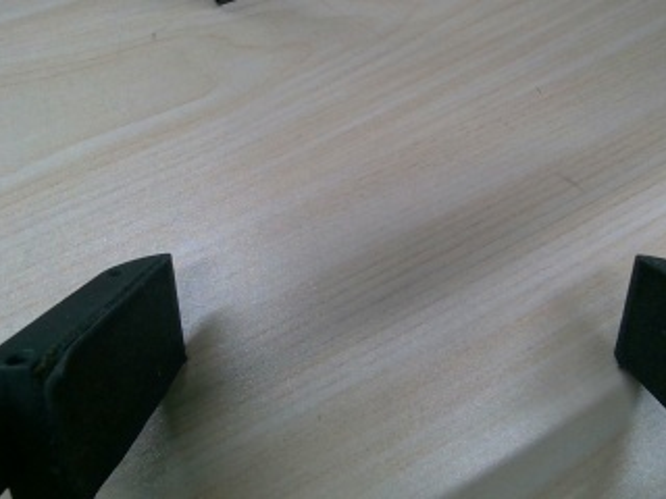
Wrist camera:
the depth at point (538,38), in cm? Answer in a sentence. The distance between the lens and point (538,38) is 13.6cm.
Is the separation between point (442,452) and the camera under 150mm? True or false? True
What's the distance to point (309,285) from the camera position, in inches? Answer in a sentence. Looking through the camera, point (309,285) is about 4.2in away.
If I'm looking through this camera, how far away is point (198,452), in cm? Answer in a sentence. Point (198,452) appears at a camera distance of 9.1cm.
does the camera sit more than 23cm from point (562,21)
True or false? False
